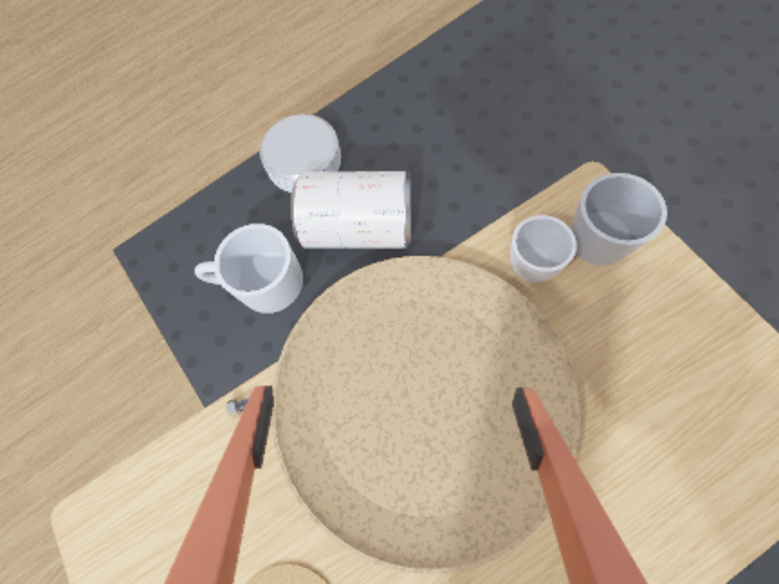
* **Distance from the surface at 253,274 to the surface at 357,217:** 13.2 cm
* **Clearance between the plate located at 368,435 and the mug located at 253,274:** 2.6 cm
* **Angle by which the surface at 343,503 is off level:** 29°
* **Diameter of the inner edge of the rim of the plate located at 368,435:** 25.5 cm
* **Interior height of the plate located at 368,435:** 2.2 cm
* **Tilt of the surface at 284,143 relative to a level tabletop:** 0°
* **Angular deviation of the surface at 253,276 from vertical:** 89°
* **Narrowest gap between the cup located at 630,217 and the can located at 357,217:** 15.0 cm
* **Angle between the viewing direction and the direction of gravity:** 19°
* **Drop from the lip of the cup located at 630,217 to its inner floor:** 5.7 cm
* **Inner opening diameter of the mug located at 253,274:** 6.3 cm
